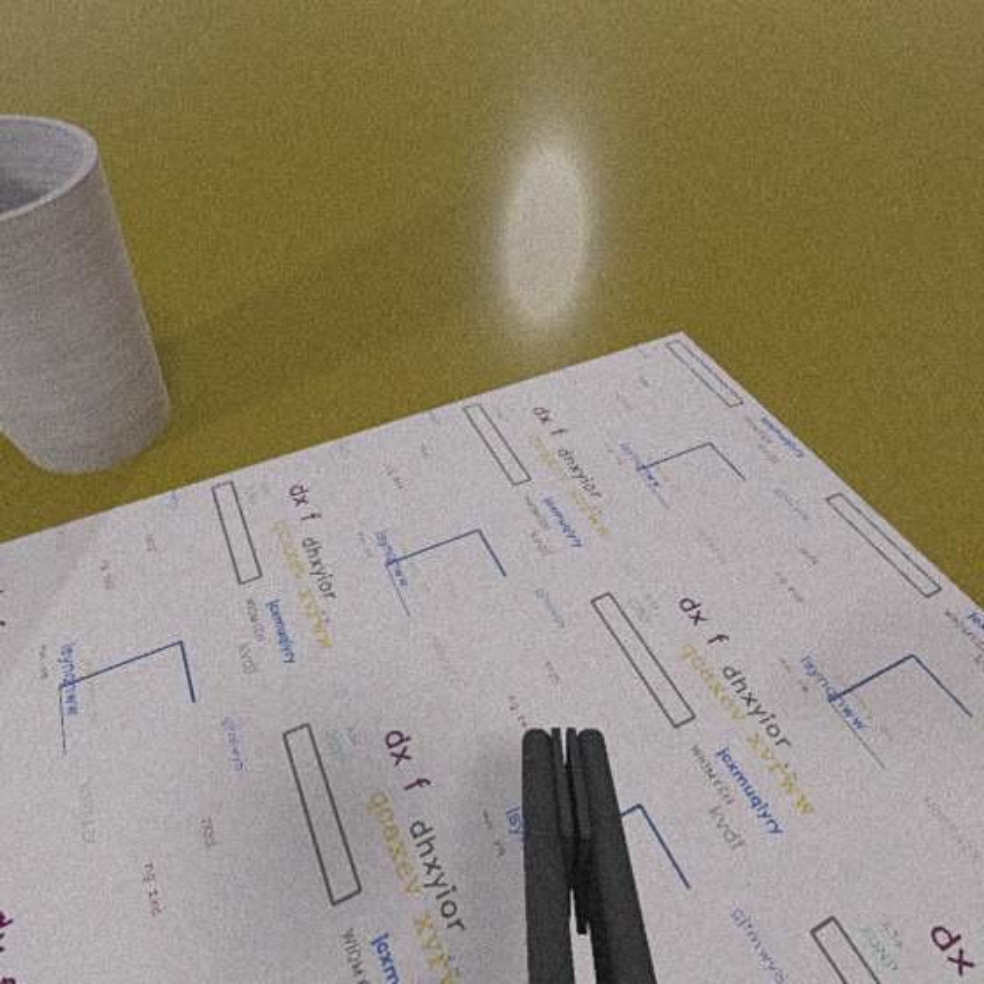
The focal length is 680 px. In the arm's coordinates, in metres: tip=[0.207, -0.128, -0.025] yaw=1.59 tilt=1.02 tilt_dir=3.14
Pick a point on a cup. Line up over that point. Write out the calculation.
Cup: pixel (69, 308)
Going straight down, the gripper lands at: (544, 834)
Offset right in the image ~ -0.127 m
Offset up in the image ~ 0.112 m
Image right, in the arm's axes = (cos(yaw), sin(yaw)) = (cos(1.59), sin(1.59)) = (-0.019, 1.000)
Image up, in the arm's axes = (-sin(yaw), cos(yaw)) = (-1.000, -0.019)
Move = offset right * image right + offset up * image up = -0.127 * (-0.019, 1.000) + 0.112 * (-1.000, -0.019) = (-0.110, -0.129) m
New position = tip + move = (0.207, -0.128) + (-0.110, -0.129) = (0.097, -0.257) m
Distance to move = sqrt((-0.110)**2 + (-0.129)**2) = 0.170 m
Lined up before moving (within 0.02 m)? 0.170 >= 0.02, so no
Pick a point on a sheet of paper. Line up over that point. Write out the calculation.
Sheet of paper: pixel (397, 656)
Going straight down, the gripper lands at: (544, 834)
Offset right in the image ~ -0.038 m
Offset up in the image ~ 0.044 m
Image right, in the arm's axes = (cos(yaw), sin(yaw)) = (cos(1.59), sin(1.59)) = (-0.019, 1.000)
Image up, in the arm's axes = (-sin(yaw), cos(yaw)) = (-1.000, -0.019)
Move = offset right * image right + offset up * image up = -0.038 * (-0.019, 1.000) + 0.044 * (-1.000, -0.019) = (-0.043, -0.039) m
New position = tip + move = (0.207, -0.128) + (-0.043, -0.039) = (0.164, -0.167) m
Distance to move = sqrt((-0.043)**2 + (-0.039)**2) = 0.058 m
Lined up before moving (within 0.02 m)? 0.058 >= 0.02, so no
